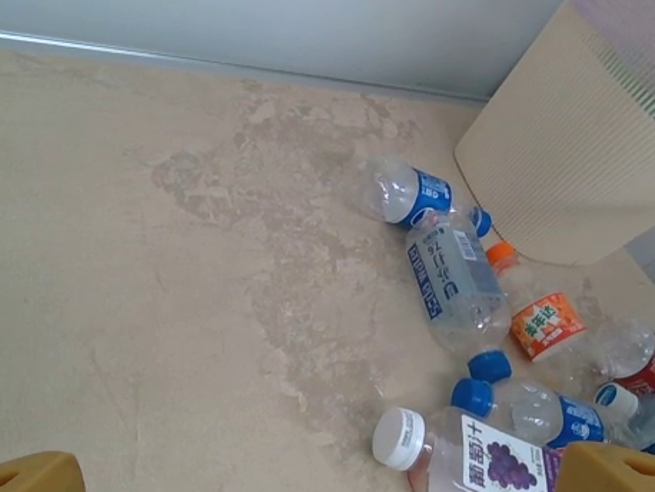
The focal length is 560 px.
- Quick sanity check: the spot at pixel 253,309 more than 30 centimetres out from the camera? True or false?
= True
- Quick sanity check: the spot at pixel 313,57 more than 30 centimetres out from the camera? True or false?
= True
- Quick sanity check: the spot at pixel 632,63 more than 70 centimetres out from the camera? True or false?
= False
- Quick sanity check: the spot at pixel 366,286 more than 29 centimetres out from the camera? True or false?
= True
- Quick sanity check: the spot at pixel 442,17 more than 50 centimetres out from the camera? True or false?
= True
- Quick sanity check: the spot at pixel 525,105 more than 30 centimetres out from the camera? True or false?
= True
